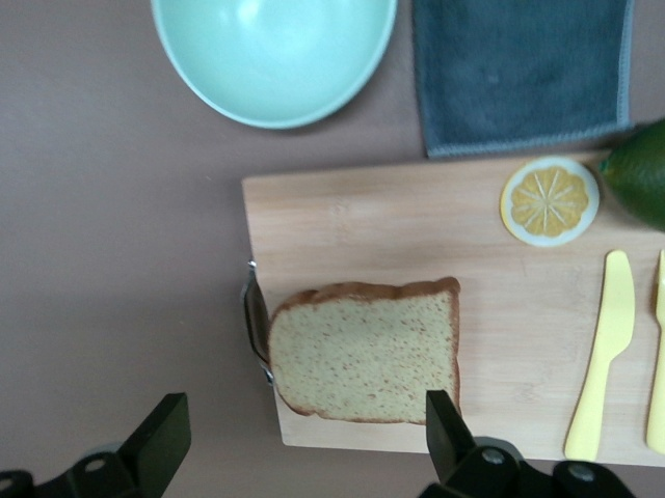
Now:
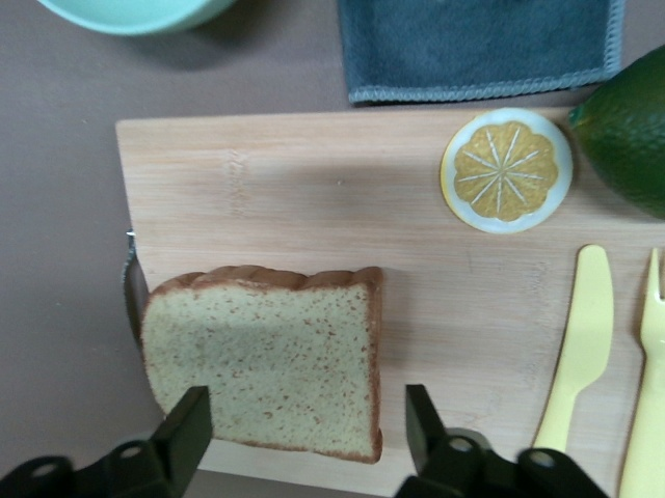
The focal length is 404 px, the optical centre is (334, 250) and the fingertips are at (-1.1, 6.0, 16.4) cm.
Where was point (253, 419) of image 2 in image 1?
[359, 401]
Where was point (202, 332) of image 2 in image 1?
[319, 336]
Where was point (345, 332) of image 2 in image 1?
[434, 328]
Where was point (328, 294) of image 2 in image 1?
[420, 300]
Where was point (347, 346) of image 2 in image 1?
[435, 338]
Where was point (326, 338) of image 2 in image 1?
[419, 333]
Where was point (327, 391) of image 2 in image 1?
[420, 374]
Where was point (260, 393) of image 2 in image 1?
[365, 380]
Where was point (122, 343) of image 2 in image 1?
[239, 348]
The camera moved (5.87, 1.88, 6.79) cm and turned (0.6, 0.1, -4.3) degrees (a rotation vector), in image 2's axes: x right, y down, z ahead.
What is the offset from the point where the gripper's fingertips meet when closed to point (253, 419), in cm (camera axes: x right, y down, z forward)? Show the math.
Same point in image 1: (359, 401)
Lens distortion: small
With the camera's turn undone = (359, 401) rotated by (-0.6, -0.1, 4.3) degrees = (347, 407)
Shift in x = 347 - 253 = 94 px
Pixels from centre = 347 - 334 = 13 px
Depth = (focal length * move right - pixels from centre * move ahead) / shift = (404 * 5.87 - 13 * 6.79) / 94 = (2371.48 - 88.27) / 94 = 2283.21 / 94 = 24.3 cm
Right of the camera ≈ -5.0 cm
Down from the camera ≈ 10.3 cm
Offset = (right, down, depth) - fingertips = (-5.0, 10.3, 24.3) - (-1.1, 6.0, 16.4) = (-3.9, 4.3, 7.9) cm
If I closed now, would that point be between the fingertips? no
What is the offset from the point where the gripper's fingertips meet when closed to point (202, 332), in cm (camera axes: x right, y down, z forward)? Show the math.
Same point in image 1: (319, 336)
Lens distortion: small
With the camera's turn undone = (319, 336) rotated by (-0.6, -0.1, 4.3) degrees = (312, 339)
Shift in x = 312 - 202 = 110 px
Pixels from centre = 312 - 334 = -22 px
Depth = (focal length * move right - pixels from centre * move ahead) / shift = (404 * 5.87 - (-22) * 6.79) / 110 = (2371.48 - (-149.38)) / 110 = 2520.86 / 110 = 22.9 cm
Right of the camera = (x - centre x) * depth / focal length = (202 - 334) * 22.9 / 404 = -7.5 cm
Down from the camera = (y - centre y) * depth / focal length = (332 - 250) * 22.9 / 404 = 4.6 cm
Offset = (right, down, depth) - fingertips = (-7.5, 4.6, 22.9) - (-1.1, 6.0, 16.4) = (-6.4, -1.4, 6.5) cm
If I closed now, would that point be between the fingertips? no
